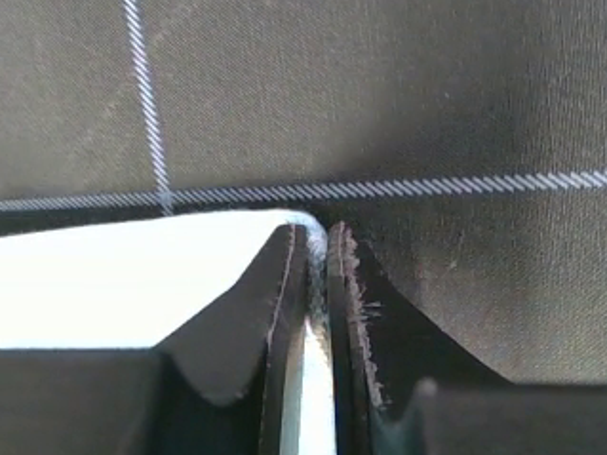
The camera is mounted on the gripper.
Need depth of pixel <155, 316> from the camera. Measure in inches. Number only.
Answer: 7.6
How far does the camera sit from pixel <364, 318> in inches? Number only.
Answer: 3.8
Compute the depth difference, pixel <444, 50> minus pixel <391, 334>. Measure in inches. Number only.
Answer: 1.9
Depth estimate for pixel <512, 355>, please. Measure in inches. Number only.
Answer: 6.1
the depth at pixel <501, 183> in inches? Number only.
Answer: 5.7
How far back from the lens is pixel <77, 391> in inches? Number only.
Answer: 1.4
